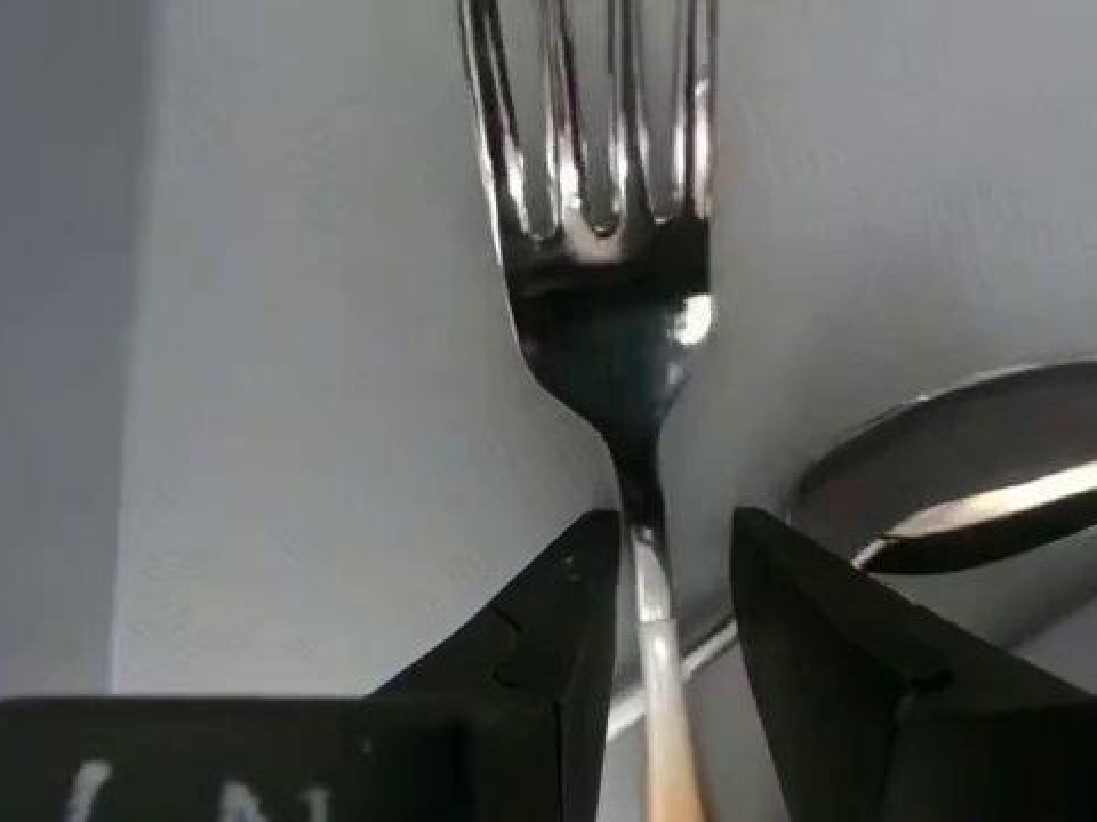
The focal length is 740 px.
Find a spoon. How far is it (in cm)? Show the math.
Position in the image: (1015, 460)
Opposite edges: (987, 373), (1041, 545)
Apparent span = √((1041 - 987)² + (545 - 373)²) = 180 px
True span ≈ 2.5 cm
Depth = focal length · true span / apparent span = 740 · 2.5 / 180 = 10.3 cm
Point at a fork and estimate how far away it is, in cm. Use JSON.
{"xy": [609, 297], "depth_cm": 9.2}
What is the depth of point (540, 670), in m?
0.061
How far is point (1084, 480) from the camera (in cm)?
10.0
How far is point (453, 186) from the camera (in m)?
0.087
